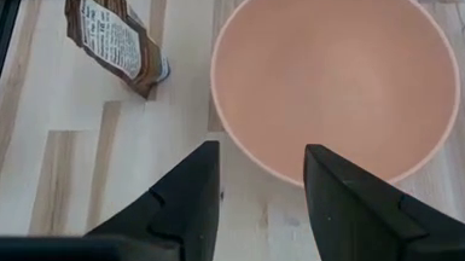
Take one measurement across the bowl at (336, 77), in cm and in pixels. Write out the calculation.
True span ≈ 14.8 cm
Edge pixels: (212, 83), (458, 73)
Apparent span = √((458 − 212)² + (83 − 73)²) = 246 px
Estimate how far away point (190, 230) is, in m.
0.064
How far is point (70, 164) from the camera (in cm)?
30.7
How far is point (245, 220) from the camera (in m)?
0.282
